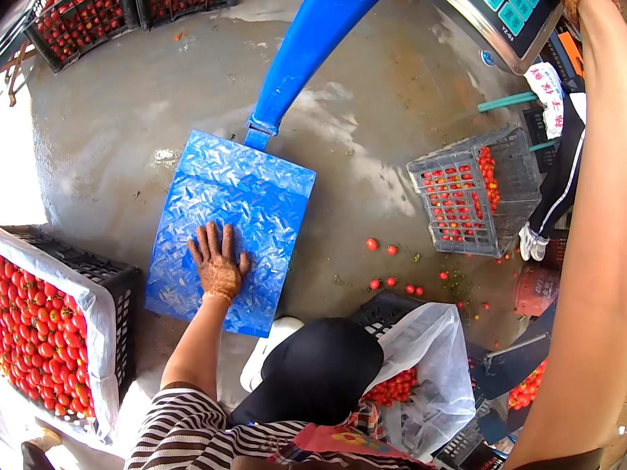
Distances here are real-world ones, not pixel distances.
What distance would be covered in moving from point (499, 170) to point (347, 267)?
81.5 centimetres

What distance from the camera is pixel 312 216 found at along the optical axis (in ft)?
2.247

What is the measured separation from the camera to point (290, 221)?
558mm

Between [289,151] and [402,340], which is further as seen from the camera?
[289,151]

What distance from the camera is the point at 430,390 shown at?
0.705m

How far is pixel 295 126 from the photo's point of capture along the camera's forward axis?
65.2cm

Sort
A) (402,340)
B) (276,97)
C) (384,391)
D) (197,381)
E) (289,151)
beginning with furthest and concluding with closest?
1. (384,391)
2. (289,151)
3. (402,340)
4. (276,97)
5. (197,381)

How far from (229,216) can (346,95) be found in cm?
50.3

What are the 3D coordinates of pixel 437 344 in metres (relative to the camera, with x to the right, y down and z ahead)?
(0.335, 0.296, 0.596)

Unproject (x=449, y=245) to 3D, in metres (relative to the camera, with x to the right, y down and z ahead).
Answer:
(0.454, 0.035, 0.781)

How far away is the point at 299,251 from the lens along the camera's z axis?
0.686 meters

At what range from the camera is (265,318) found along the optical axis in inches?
21.51

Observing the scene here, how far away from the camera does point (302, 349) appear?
0.358m

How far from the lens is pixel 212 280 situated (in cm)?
46.9

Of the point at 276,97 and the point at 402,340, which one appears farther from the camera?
the point at 402,340

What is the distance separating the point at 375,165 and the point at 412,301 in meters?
0.415

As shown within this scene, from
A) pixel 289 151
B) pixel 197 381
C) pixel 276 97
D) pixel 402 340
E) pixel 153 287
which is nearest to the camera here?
pixel 197 381

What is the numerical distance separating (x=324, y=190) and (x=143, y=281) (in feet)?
1.743

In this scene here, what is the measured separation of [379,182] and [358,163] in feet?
0.287

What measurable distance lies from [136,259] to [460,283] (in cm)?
110.0

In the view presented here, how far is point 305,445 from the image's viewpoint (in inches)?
7.51

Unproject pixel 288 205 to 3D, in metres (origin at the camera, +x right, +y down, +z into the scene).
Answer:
(-0.055, -0.064, 0.553)

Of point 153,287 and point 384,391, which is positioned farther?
point 384,391
